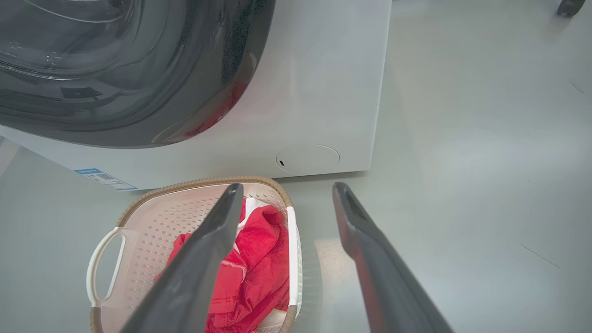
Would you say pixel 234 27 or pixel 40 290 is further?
pixel 40 290

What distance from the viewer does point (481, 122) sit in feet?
1.513

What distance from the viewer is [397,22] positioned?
670 mm

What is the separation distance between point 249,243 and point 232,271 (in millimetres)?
46

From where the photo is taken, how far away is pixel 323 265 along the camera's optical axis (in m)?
0.404

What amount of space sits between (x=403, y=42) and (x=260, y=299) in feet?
2.366

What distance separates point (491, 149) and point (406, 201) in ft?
0.648

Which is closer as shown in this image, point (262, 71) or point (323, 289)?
point (262, 71)

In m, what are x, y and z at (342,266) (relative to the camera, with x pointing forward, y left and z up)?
(0.399, -0.080, -0.144)

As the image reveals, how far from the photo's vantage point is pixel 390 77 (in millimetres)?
575

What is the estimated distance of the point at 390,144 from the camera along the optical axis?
0.489 metres

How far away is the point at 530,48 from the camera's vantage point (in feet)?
1.686

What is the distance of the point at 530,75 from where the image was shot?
48.1cm

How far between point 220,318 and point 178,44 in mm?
327

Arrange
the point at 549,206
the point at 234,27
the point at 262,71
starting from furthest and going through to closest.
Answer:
the point at 549,206 → the point at 262,71 → the point at 234,27

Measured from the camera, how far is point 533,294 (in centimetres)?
31.6

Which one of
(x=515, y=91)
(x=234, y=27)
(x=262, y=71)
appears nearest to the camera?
(x=234, y=27)

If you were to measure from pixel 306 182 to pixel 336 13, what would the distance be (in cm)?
32.2

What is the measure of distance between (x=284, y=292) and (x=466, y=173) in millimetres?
391

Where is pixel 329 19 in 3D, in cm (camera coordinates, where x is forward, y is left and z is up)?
(22.0, -3.2, 16.0)

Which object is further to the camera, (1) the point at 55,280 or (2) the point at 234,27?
(1) the point at 55,280

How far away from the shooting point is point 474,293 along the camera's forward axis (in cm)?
33.6

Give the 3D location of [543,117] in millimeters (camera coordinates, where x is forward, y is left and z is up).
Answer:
(432, -492, 132)
